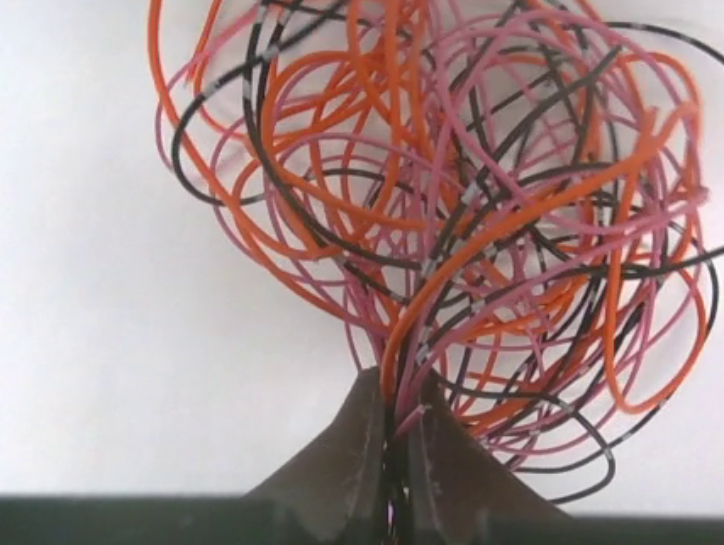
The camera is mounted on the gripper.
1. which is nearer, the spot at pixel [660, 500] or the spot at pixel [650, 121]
The spot at pixel [650, 121]
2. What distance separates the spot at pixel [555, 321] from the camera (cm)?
Approximately 17.1 centimeters
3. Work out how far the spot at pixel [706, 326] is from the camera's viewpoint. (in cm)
Approximately 18.3 centimeters
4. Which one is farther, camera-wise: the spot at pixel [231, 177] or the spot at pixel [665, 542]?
The spot at pixel [231, 177]
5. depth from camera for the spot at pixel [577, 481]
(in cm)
Approximately 20.0 centimeters
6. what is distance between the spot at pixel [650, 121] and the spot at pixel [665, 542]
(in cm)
Approximately 15.7 centimeters
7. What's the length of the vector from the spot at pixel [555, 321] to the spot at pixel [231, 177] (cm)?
Approximately 10.0 centimeters
